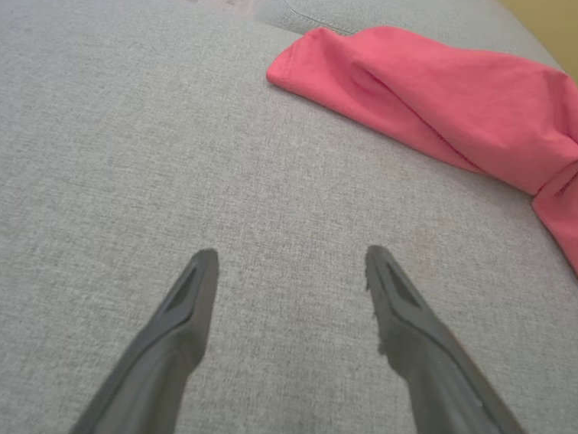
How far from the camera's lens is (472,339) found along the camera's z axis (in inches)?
6.34

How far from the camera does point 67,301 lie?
0.133 metres

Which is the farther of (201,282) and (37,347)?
(37,347)

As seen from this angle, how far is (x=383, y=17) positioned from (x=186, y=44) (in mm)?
373

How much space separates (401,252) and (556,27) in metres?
0.891

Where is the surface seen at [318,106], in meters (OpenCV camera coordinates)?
(0.020, -0.075, 0.255)

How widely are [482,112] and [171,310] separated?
8.44 inches

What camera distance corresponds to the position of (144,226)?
159 mm

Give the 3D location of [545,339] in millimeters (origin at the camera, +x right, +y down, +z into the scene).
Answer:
(120, 57, 171)

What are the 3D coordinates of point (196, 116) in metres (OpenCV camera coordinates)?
(-0.053, -0.057, 0.216)

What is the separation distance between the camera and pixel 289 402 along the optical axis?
0.130 m

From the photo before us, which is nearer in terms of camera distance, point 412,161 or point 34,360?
point 34,360

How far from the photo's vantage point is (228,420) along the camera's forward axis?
122 millimetres

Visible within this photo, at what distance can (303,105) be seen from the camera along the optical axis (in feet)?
0.823

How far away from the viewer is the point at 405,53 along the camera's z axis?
9.37 inches

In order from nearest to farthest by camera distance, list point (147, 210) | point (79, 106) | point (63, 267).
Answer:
1. point (63, 267)
2. point (147, 210)
3. point (79, 106)

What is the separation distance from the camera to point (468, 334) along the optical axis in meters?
0.162

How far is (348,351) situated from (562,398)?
9.8cm

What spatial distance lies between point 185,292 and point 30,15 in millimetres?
289

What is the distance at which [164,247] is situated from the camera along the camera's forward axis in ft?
0.509

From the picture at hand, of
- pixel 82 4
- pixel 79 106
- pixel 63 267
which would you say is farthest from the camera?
pixel 82 4

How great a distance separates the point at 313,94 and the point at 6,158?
17.5cm

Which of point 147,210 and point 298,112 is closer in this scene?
point 147,210
